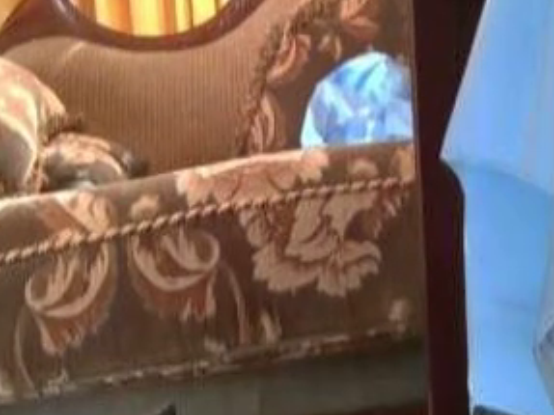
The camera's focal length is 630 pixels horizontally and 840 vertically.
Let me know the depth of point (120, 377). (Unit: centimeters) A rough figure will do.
91
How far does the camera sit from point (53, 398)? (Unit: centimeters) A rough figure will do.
97
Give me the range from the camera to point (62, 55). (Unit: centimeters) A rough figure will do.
181
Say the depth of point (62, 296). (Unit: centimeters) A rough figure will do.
90
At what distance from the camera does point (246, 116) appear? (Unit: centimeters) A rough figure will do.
155
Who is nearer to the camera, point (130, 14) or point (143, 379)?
point (143, 379)
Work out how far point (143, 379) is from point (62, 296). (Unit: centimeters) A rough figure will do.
15
